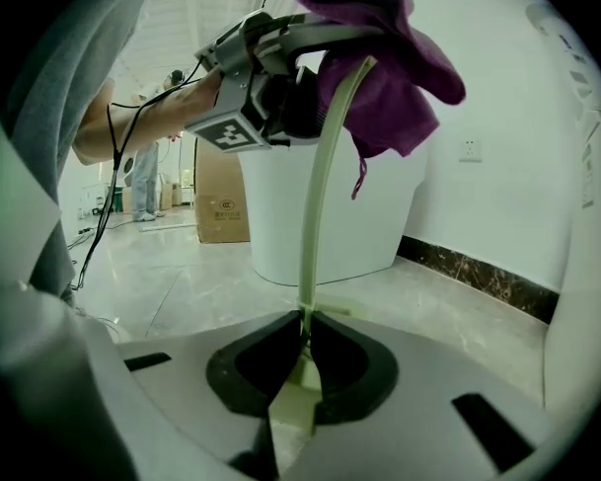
Pixel (269,157) — depth? I need it in mm. Roughly is fine. Reply in plain English. Around 247 mm.
The cardboard box at (218,213) — depth? I need it in mm. Roughly is fine. Reply in plain English. Around 632 mm.
Pixel (178,253) — depth? I need it in mm. Roughly is fine. Reply in plain English. Around 496 mm.
Pixel (429,230) — depth? I need it in mm. Roughly is fine. Reply in plain English. Around 465 mm.
Pixel (194,284) — depth? I need it in mm. Roughly is fine. Reply in plain English. Around 313 mm.
